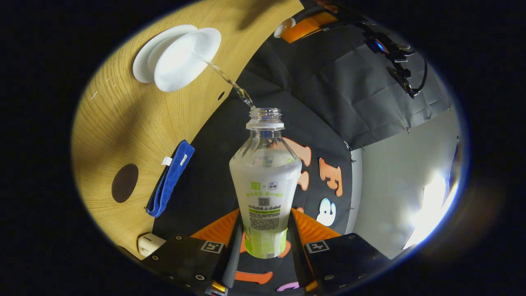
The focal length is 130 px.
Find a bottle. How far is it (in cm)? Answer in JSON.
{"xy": [265, 163], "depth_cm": 8.5}
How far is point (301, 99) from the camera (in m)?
0.821
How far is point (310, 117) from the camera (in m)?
0.831
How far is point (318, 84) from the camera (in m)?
0.725
